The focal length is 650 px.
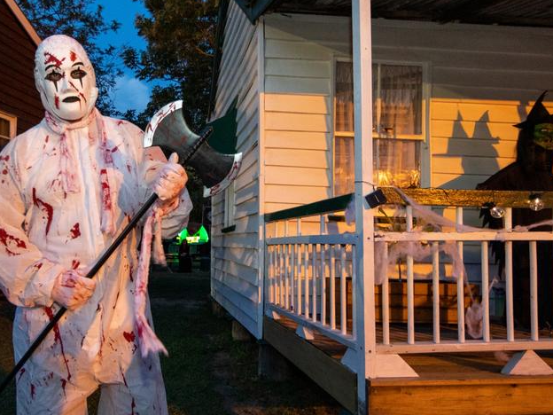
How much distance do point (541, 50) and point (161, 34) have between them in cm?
1554

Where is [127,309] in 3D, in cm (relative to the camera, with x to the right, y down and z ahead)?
(-59, 40, 255)

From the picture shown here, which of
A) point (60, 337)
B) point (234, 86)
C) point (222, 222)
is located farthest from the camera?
point (222, 222)

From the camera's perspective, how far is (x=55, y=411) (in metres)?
2.43

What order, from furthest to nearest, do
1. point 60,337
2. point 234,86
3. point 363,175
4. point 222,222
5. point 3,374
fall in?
point 222,222, point 234,86, point 3,374, point 363,175, point 60,337

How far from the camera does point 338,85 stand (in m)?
6.52

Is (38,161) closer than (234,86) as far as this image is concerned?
Yes

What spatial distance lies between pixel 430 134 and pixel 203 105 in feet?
57.5

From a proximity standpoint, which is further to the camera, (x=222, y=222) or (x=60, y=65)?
(x=222, y=222)

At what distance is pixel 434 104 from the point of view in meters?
6.63

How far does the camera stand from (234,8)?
8018 millimetres

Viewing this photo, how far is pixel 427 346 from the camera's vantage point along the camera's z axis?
354 centimetres

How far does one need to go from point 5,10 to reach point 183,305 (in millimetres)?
6203

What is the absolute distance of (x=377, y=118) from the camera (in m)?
6.55

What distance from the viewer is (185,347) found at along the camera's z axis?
25.0 ft

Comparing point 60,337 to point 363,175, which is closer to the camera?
point 60,337

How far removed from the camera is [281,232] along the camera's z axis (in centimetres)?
620

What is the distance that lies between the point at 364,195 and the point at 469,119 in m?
3.54

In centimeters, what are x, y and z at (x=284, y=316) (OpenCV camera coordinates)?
(5, 89, 547)

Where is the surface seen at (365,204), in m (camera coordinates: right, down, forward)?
(0.46, -0.02, 3.54)

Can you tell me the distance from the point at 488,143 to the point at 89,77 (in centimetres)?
503

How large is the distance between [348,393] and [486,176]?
12.4ft

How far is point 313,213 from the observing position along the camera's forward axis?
4.43 m
